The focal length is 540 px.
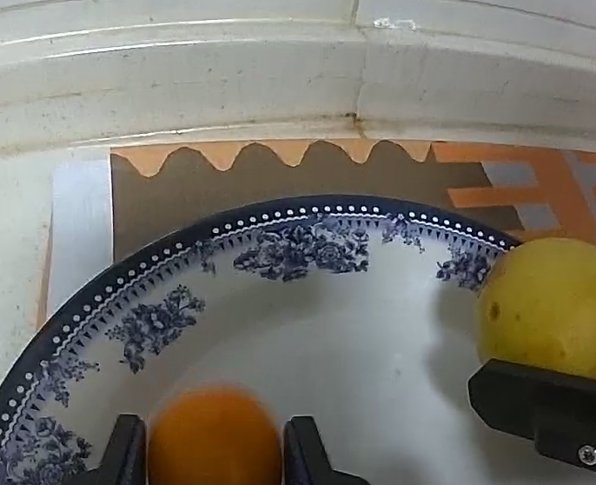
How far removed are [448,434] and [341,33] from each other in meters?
0.16

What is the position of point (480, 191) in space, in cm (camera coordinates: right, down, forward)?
(7.9, -2.3, 22.2)

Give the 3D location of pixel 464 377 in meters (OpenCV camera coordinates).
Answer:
(0.052, 0.040, 0.155)

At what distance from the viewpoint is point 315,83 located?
8.95 inches

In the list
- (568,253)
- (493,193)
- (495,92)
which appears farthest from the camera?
(495,92)

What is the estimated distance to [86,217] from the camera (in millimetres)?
182

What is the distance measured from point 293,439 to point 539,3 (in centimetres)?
24.2

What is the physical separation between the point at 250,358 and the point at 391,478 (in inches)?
2.07

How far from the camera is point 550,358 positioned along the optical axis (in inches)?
4.68

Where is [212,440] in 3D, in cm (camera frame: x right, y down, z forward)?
(-1.6, 3.9, 9.9)

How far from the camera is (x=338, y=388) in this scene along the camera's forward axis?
0.15 m

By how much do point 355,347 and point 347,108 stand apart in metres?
0.12

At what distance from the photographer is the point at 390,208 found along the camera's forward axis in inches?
7.35

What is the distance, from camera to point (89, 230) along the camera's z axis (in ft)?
0.59

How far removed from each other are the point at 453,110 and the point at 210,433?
20.9 centimetres

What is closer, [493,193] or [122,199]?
[122,199]

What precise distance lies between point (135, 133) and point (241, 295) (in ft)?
0.32

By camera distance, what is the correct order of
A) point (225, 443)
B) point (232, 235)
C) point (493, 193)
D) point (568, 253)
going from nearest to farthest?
point (225, 443)
point (568, 253)
point (232, 235)
point (493, 193)

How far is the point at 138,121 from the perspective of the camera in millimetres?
216

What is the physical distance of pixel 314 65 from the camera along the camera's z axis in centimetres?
22.1

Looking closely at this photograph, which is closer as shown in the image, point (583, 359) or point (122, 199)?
point (583, 359)

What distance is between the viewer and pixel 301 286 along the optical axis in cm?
16.6

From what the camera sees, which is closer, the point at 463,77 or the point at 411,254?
the point at 411,254
